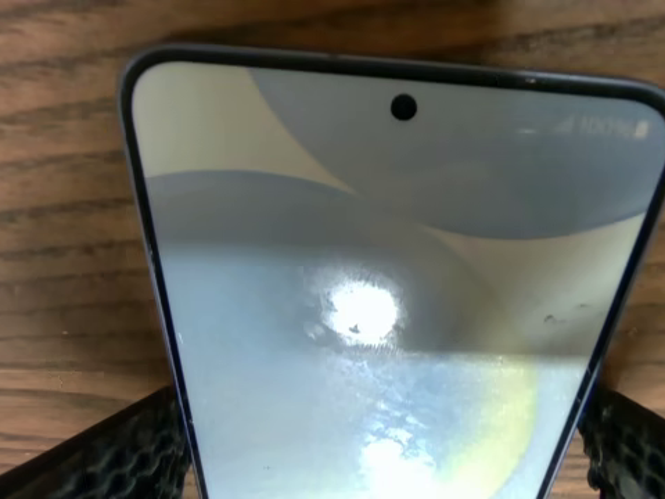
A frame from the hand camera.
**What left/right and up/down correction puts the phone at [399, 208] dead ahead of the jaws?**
right: 0 cm, up: 5 cm

